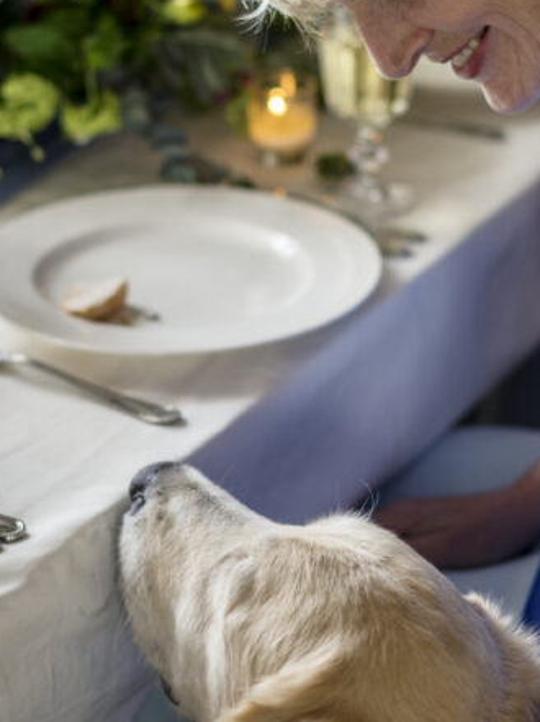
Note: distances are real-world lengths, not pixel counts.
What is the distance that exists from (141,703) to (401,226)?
616 millimetres

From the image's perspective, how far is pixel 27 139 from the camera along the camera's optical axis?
1697mm

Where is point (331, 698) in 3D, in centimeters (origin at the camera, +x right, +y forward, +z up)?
(4, 98, -22)

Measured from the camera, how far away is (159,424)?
1.29 metres

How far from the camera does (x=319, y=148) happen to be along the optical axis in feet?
6.09

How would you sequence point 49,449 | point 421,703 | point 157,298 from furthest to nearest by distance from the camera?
point 157,298
point 49,449
point 421,703

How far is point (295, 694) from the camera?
0.98 metres

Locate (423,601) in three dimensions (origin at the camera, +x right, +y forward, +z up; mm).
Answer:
(109, 1057, -171)

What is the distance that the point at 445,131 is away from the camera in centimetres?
188

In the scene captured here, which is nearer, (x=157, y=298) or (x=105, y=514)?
(x=105, y=514)

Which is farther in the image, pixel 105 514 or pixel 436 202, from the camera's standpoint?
pixel 436 202

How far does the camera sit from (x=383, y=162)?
1.77 metres

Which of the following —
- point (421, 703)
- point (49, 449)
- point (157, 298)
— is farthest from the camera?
point (157, 298)

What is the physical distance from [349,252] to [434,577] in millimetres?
511

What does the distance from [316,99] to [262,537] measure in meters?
0.93

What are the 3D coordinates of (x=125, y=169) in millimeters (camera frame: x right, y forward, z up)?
(-168, 1786, 222)

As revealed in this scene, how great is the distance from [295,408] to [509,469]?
0.44 metres

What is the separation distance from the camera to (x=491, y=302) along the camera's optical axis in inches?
68.3

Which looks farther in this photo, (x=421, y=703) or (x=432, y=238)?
(x=432, y=238)

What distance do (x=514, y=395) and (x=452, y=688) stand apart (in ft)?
4.62

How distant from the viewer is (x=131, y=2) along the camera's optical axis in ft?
5.82

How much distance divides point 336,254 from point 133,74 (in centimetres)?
44

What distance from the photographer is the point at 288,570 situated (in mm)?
1093
